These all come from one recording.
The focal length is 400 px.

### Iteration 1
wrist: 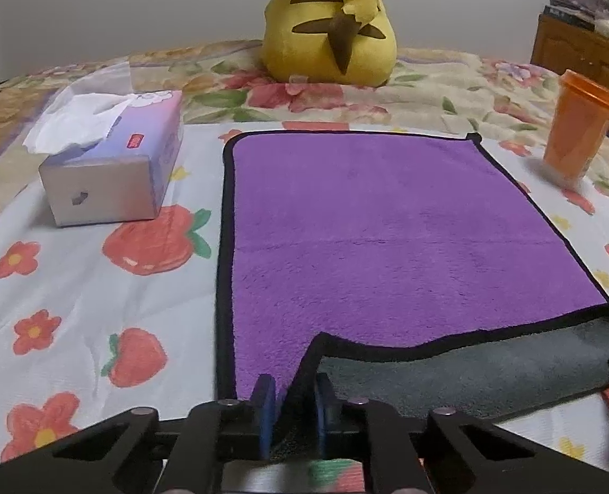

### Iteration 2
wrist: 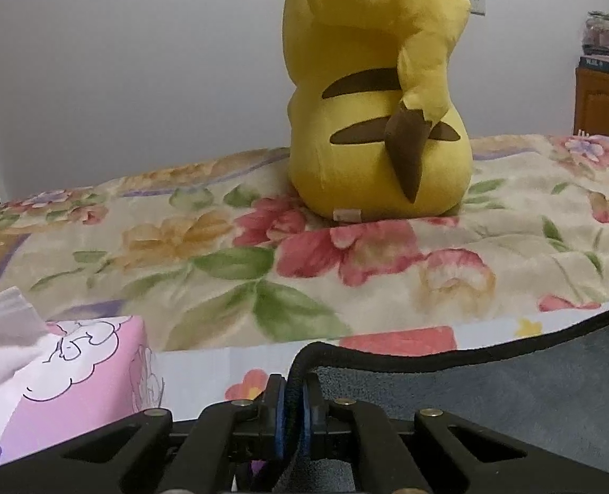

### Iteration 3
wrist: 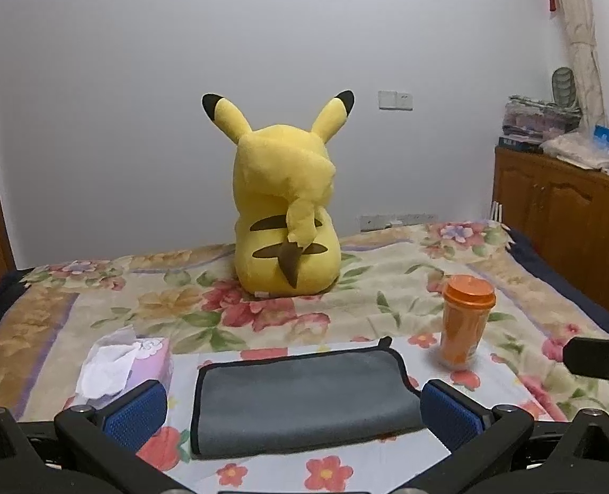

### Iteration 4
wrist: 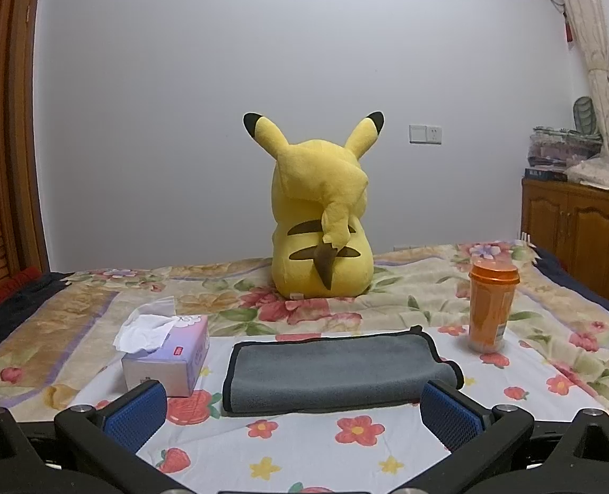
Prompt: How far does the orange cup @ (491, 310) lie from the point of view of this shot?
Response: approximately 54.2 cm

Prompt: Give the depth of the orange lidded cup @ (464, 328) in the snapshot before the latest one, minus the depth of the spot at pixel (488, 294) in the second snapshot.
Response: 21.6 cm

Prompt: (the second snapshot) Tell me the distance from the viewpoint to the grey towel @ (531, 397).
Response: approximately 17.7 cm

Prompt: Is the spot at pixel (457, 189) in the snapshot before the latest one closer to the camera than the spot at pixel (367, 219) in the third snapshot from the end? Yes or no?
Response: no

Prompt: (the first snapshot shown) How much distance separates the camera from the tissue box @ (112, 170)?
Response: approximately 25.1 cm

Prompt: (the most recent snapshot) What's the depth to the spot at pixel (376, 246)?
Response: approximately 195.4 cm

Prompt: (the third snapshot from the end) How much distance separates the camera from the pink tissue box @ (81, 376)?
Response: approximately 14.4 cm

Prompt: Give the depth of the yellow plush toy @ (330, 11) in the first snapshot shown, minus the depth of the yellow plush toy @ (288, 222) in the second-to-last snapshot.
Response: -23.1 cm

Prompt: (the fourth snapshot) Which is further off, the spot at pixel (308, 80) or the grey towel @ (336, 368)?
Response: the spot at pixel (308, 80)

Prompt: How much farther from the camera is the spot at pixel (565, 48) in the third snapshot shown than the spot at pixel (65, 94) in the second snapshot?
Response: 37.5 cm

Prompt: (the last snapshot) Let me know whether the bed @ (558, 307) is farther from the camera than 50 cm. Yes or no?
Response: yes

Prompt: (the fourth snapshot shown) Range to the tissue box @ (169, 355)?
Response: approximately 45.8 cm

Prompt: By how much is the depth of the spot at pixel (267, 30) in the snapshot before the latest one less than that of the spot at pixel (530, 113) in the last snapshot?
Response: 27.1 cm

